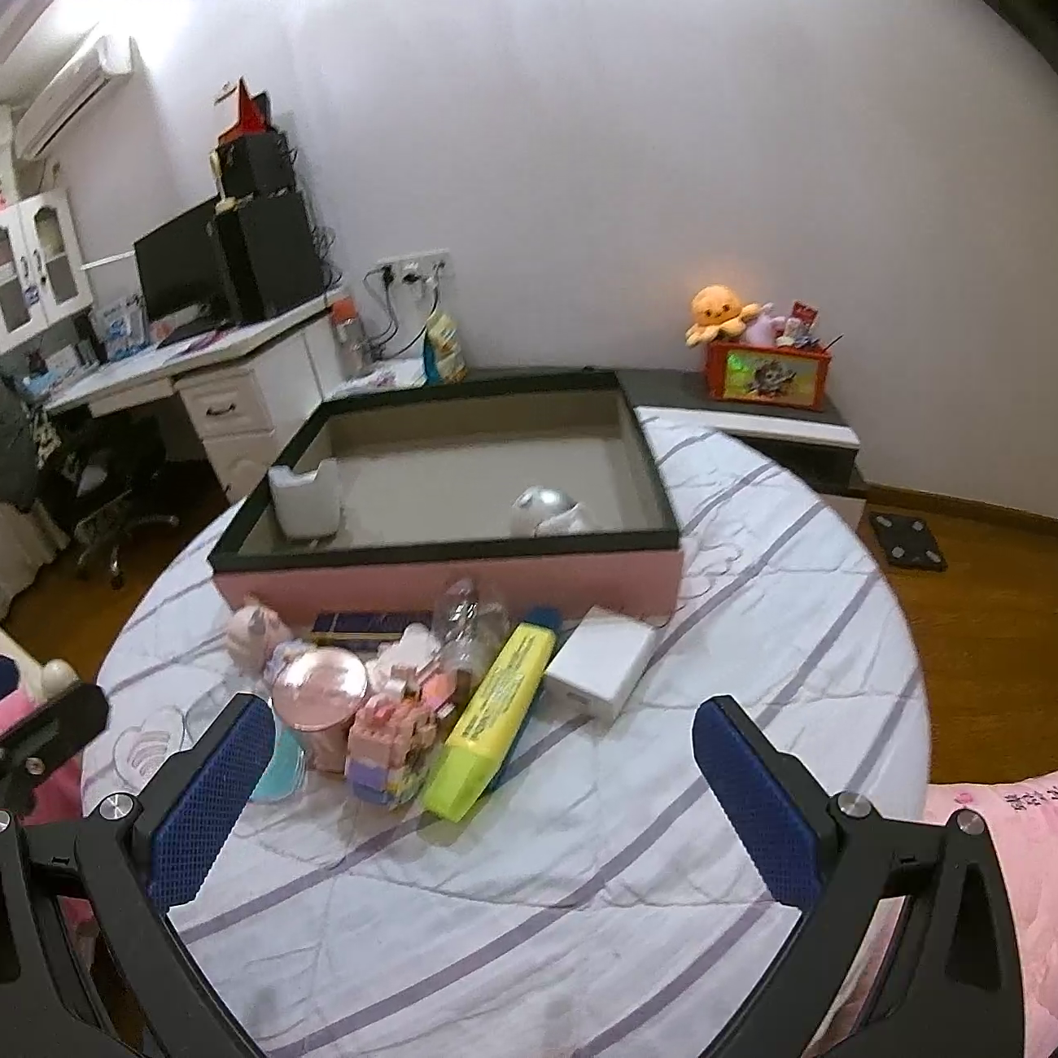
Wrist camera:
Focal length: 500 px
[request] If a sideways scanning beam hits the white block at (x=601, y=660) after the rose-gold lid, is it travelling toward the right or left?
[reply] right
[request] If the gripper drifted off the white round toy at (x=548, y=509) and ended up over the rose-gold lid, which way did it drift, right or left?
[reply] left
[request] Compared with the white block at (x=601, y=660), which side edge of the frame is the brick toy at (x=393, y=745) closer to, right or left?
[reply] left
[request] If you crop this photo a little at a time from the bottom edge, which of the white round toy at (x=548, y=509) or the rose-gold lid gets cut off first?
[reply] the rose-gold lid
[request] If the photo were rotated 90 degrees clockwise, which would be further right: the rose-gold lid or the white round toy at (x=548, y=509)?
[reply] the white round toy
